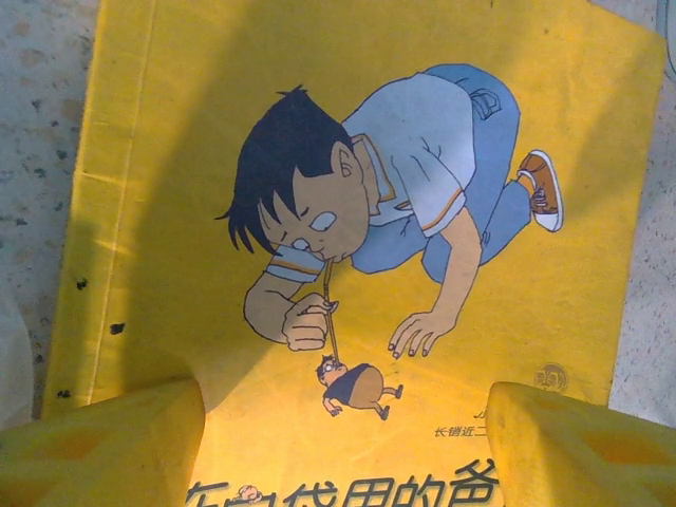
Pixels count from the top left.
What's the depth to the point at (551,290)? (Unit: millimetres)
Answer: 135mm
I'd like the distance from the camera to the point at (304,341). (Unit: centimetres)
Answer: 10.1cm
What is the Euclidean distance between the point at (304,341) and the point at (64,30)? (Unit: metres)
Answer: 0.080m
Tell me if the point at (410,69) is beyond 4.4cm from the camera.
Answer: yes
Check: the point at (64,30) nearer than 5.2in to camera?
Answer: yes
